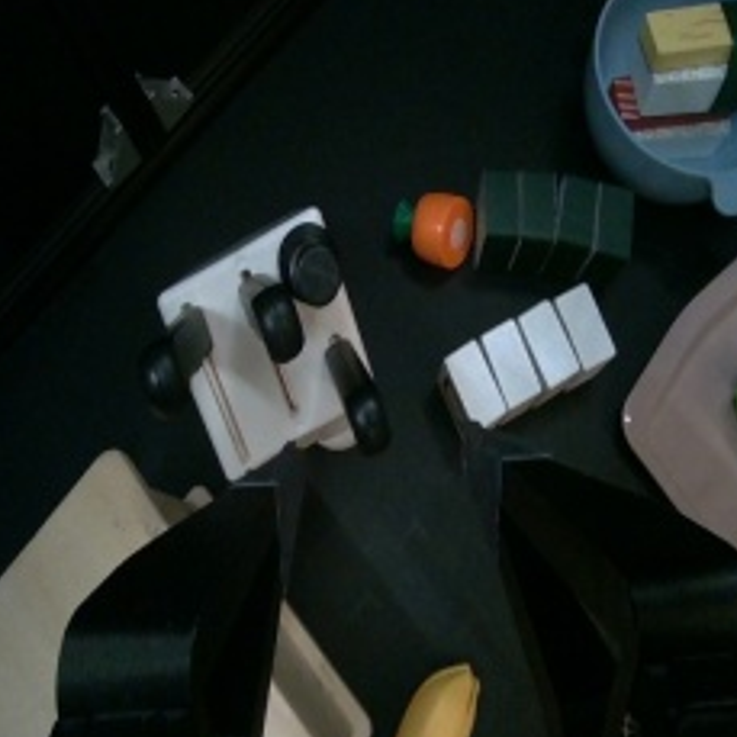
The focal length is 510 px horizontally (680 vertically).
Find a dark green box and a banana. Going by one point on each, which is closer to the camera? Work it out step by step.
Dark green box: at (555, 217), depth ≈ 30.3 cm
Banana: at (439, 728), depth ≈ 25.1 cm
Compare the depths: 25.1 < 30.3
Answer: banana
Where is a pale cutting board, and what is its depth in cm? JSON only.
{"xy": [40, 619], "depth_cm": 18.9}
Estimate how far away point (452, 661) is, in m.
0.283
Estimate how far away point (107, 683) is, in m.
0.068
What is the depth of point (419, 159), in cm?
35.1
